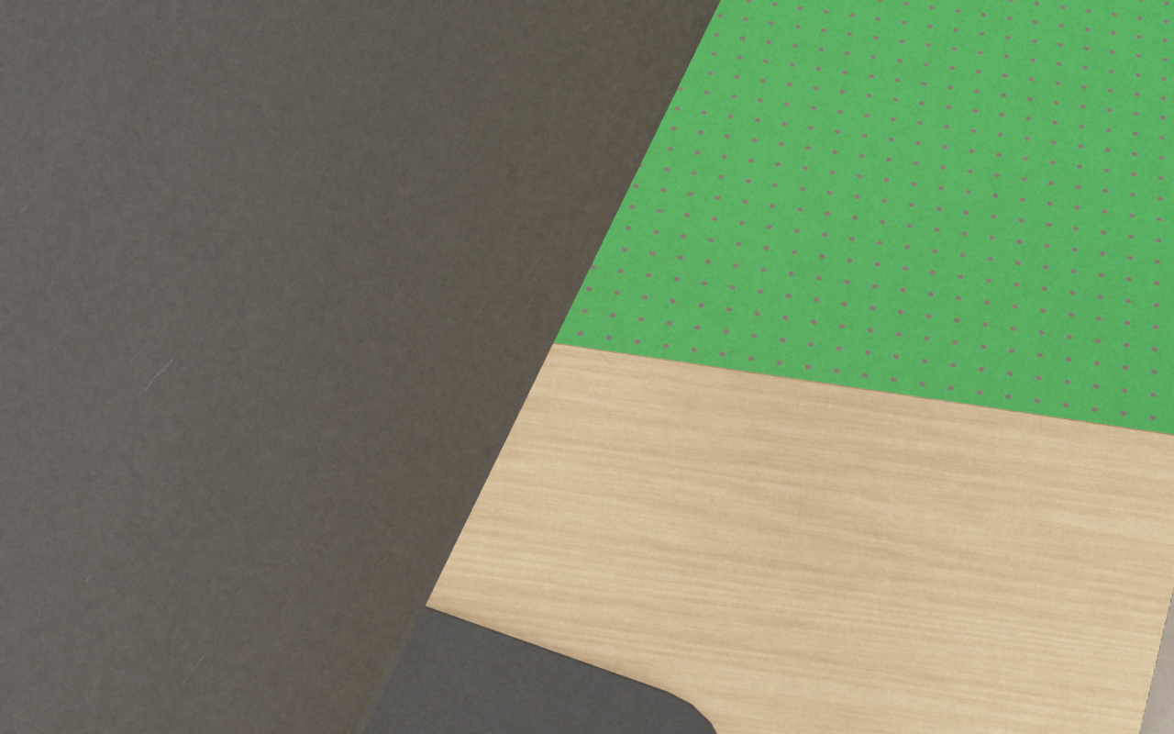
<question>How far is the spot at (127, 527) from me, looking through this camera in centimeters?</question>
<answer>47.5 centimeters</answer>
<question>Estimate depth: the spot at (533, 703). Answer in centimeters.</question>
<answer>80.9 centimeters</answer>
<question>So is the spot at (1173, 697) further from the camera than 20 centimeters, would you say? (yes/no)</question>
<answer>yes</answer>
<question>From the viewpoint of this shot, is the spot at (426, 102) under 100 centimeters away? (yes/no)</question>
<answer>yes</answer>
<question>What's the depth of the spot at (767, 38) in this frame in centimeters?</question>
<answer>196.4 centimeters</answer>
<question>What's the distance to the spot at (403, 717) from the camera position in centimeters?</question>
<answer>80.4 centimeters</answer>
